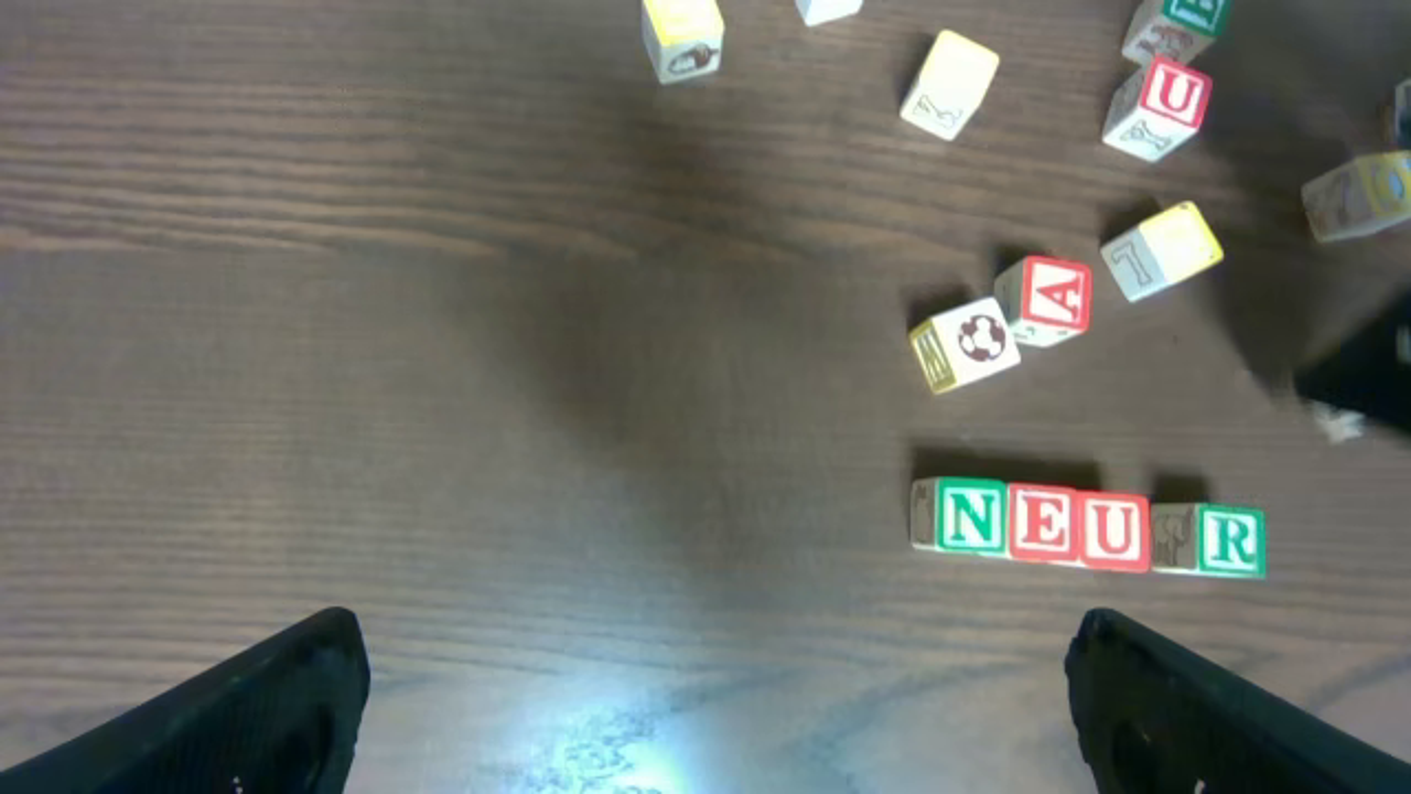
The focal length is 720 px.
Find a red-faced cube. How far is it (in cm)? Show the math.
Location: (1046, 285)
Opposite edges: (1043, 259), (1043, 345)
Size in the image = 345 − 259 = 86 px
Physical size ≈ 3.7 cm
Distance from the camera = focal length × physical size ÷ size in the image = 720 × 3.7 ÷ 86 = 31.0 cm
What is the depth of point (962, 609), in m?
0.310
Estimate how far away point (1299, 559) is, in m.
0.324
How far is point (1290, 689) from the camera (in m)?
0.314
